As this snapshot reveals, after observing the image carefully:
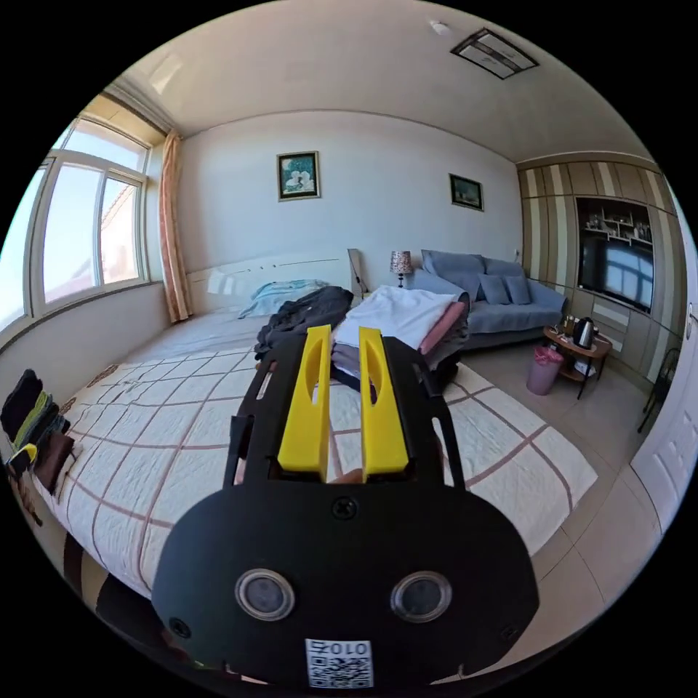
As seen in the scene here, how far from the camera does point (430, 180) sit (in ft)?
5.607

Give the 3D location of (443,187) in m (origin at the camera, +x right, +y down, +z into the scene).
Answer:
(1.088, -1.955, 1.743)

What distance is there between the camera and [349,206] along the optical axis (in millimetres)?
1781

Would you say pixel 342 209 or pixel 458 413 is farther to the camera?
pixel 342 209

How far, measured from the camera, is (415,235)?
77.06 inches

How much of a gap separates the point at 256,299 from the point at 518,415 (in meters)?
1.966

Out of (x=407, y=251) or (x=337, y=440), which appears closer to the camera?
(x=337, y=440)

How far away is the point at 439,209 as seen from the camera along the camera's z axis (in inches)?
72.95

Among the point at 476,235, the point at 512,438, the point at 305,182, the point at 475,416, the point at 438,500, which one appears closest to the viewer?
the point at 438,500

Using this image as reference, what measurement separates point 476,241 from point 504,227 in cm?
63.0

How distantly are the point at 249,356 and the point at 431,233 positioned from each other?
2.240m

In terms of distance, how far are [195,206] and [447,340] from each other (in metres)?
2.725

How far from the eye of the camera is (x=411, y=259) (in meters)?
2.047

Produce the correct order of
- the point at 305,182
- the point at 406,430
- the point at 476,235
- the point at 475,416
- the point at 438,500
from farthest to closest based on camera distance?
the point at 476,235 → the point at 305,182 → the point at 475,416 → the point at 406,430 → the point at 438,500

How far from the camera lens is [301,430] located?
69 millimetres

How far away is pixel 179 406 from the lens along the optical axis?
0.512 meters

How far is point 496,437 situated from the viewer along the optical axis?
1.123 feet

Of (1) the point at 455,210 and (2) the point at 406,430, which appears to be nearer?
(2) the point at 406,430

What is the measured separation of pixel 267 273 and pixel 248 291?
0.292 meters

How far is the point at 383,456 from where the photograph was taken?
0.062 m

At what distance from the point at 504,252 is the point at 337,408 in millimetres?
3100

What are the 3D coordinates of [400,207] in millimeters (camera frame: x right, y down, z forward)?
(553, -1593, 1826)

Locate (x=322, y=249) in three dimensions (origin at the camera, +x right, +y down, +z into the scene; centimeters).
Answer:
(-28.1, -109.3, 192.7)
